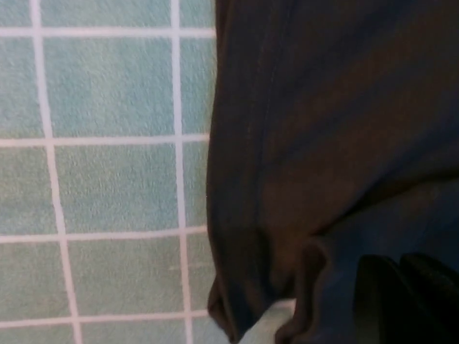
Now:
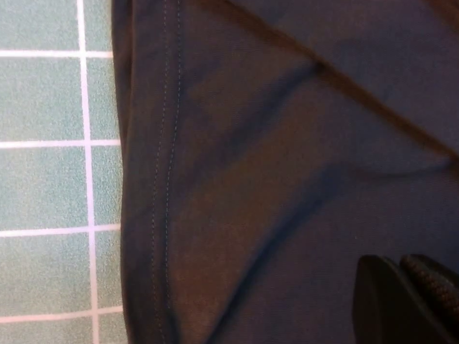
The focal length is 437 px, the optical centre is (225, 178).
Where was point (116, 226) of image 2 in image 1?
[206, 135]
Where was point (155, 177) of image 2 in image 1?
[256, 78]
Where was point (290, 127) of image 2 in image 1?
[433, 15]
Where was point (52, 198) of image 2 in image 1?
[132, 100]
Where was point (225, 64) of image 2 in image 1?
out of view
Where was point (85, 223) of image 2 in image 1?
[171, 132]
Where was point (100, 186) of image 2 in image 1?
[188, 87]
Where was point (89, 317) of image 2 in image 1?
[176, 237]
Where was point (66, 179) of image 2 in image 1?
[149, 78]
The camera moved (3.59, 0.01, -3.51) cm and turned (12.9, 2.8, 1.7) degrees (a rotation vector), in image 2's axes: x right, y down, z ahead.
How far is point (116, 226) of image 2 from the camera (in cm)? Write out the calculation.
In image 1: (206, 135)
Lens distortion: small
Corrected for the turn = (206, 135) rotated by (-12.9, -2.8, -1.7) degrees = (185, 235)
Shift in x = 185 − 116 = 69 px
Pixels from centre = 185 − 225 = -40 px
Depth = (focal length × move right − pixels from centre × move ahead) / shift = (437 × 3.59 − (-40) × (-3.51)) / 69 = (1568.83 − 140.4) / 69 = 1428.43 / 69 = 20.7 cm
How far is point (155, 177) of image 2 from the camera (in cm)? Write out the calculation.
In image 1: (256, 78)
Lens distortion: small
Corrected for the turn = (256, 78) rotated by (-12.9, -2.8, -1.7) degrees = (233, 178)
Shift in x = 233 − 155 = 78 px
Pixels from centre = 233 − 225 = 8 px
Depth = (focal length × move right − pixels from centre × move ahead) / shift = (437 × 3.59 − 8 × (-3.51)) / 78 = (1568.83 − (-28.08)) / 78 = 1596.91 / 78 = 20.5 cm
